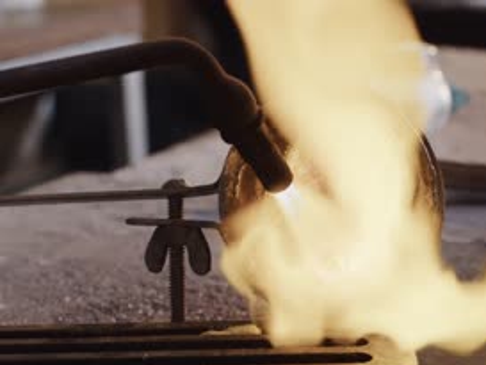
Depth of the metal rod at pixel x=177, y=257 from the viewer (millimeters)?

That's 714mm.

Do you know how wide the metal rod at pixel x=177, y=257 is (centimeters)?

Just about 0.6cm.

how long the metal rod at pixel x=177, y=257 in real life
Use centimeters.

around 5.2cm

